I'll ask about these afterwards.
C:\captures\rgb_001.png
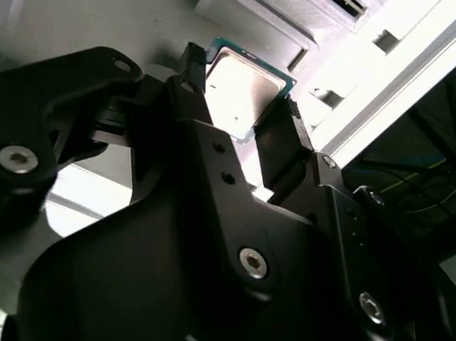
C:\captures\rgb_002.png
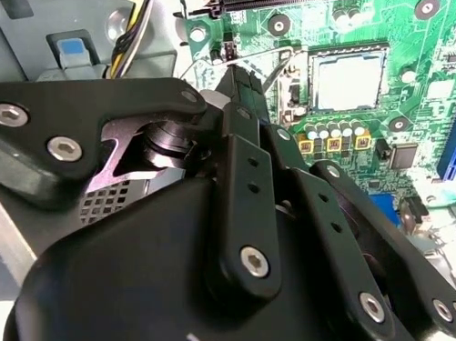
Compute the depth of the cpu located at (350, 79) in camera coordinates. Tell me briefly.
Somewhere near 206 millimeters.

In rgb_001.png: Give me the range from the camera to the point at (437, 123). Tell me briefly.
Close to 1205 millimeters.

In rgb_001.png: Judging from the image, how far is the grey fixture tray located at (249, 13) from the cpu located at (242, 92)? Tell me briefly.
About 37 millimeters apart.

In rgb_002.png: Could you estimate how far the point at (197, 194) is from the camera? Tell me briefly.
88 millimeters from the camera.

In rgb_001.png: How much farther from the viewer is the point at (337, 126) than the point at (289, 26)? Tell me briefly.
About 57 millimeters.

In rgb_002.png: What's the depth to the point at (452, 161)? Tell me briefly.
About 245 millimeters from the camera.

